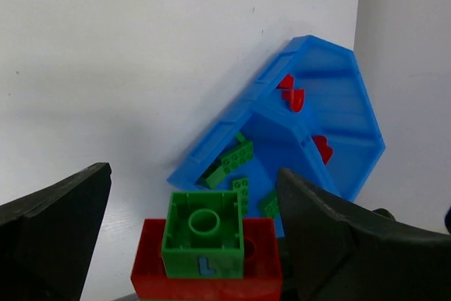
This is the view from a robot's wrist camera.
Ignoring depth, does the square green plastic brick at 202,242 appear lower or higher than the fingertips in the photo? The square green plastic brick at 202,242 is lower in the photo.
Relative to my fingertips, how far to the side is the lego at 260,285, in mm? It's 30mm right.
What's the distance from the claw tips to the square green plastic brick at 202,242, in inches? approx 1.5in
